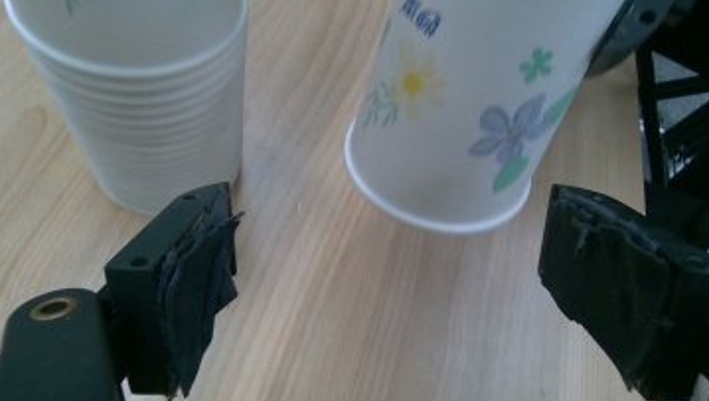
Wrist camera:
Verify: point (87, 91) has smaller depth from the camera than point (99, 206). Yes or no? yes
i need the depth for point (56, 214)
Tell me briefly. It's about 19.2 cm away.
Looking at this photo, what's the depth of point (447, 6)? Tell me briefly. 10.5 cm from the camera.
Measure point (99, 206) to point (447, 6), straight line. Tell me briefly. About 17.8 cm apart.
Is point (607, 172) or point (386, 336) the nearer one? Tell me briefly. The closer one is point (386, 336).
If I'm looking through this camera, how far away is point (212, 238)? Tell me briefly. Approximately 8.2 cm.
